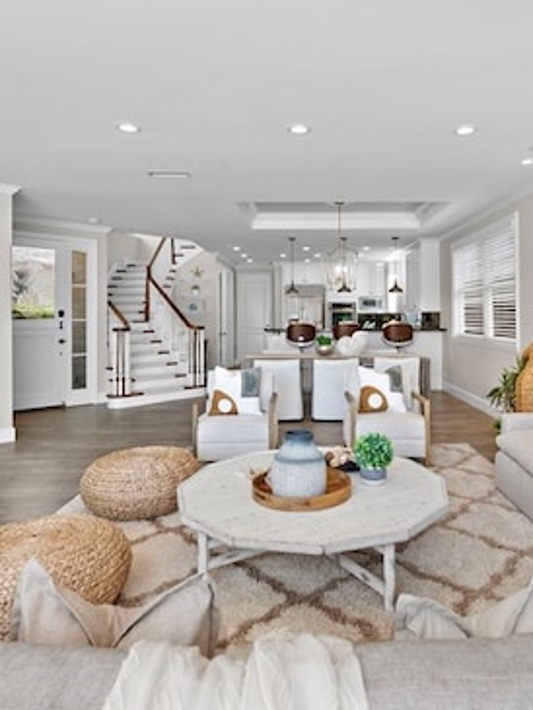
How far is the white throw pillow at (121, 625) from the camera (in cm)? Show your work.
Edges: (14, 601), (217, 616)
Real size ≈ 37.8 cm
Apparent size = √((217 − 14)² + (616 − 601)²) = 204 px
Focal length ≈ 490 px
Distance = focal length × real size ÷ apparent size = 490 × 37.8 ÷ 204 = 90.8 cm
